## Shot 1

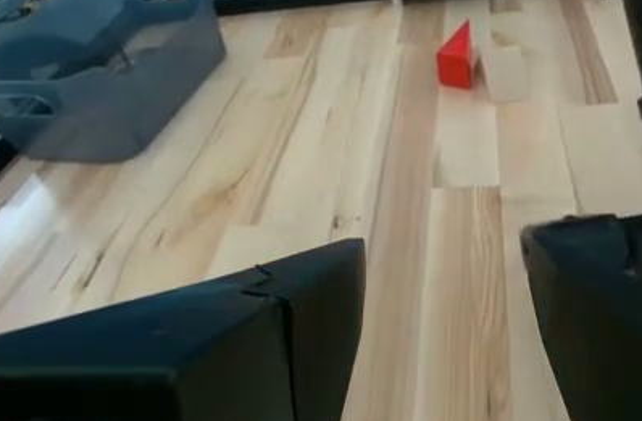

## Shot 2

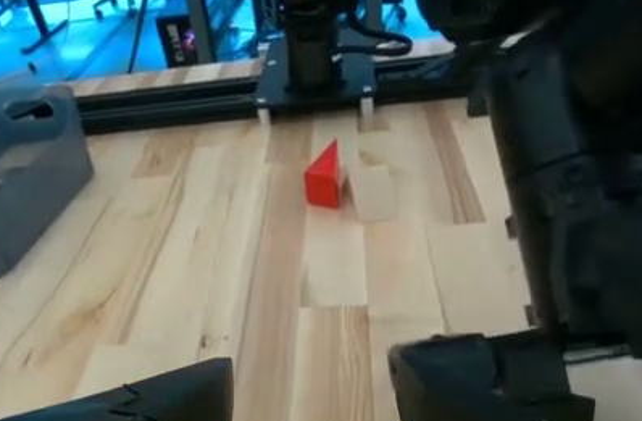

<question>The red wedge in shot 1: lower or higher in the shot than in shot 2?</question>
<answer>higher</answer>
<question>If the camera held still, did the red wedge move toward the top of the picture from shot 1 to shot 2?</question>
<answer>no</answer>
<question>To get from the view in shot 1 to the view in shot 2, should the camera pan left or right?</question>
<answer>right</answer>
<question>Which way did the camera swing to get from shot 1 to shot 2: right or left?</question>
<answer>right</answer>
